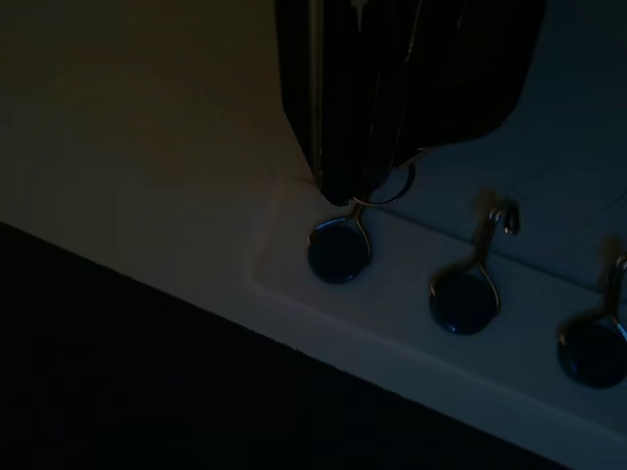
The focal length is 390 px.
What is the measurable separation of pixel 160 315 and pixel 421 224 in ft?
0.370

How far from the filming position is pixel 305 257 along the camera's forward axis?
14.6cm

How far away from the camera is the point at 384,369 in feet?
0.484

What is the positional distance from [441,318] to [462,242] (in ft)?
0.093

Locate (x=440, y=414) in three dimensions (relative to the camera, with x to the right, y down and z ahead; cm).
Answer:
(4.7, 6.5, 14.6)

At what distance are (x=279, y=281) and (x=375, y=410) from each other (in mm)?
62

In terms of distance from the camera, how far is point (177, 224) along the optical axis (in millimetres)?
158

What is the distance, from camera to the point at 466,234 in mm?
137

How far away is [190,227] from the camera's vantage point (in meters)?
0.157

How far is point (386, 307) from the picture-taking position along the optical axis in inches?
5.63

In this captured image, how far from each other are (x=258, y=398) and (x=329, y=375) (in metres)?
0.032

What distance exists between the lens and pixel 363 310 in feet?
0.475

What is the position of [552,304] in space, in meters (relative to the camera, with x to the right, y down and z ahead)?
(0.083, 0.022, 0.135)

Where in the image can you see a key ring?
(384,191)

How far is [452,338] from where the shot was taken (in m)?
0.141
